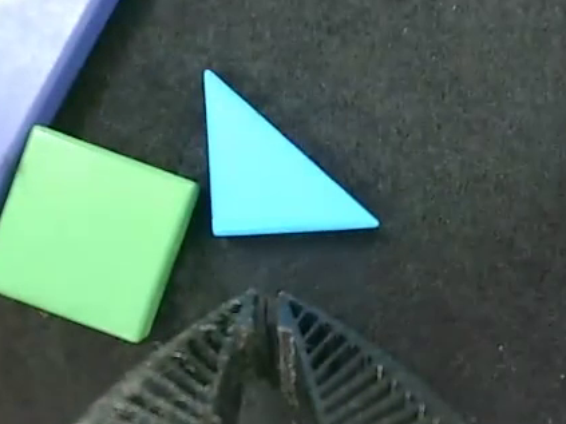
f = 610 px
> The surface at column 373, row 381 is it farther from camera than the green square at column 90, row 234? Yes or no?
No.
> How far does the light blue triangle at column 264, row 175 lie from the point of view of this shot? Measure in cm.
12.8cm.
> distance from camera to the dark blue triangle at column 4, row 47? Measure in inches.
5.3in.
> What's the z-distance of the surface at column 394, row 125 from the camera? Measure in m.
0.136m.
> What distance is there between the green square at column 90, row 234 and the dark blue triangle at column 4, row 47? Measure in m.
0.043m.
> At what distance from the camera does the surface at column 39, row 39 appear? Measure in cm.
13.3cm.
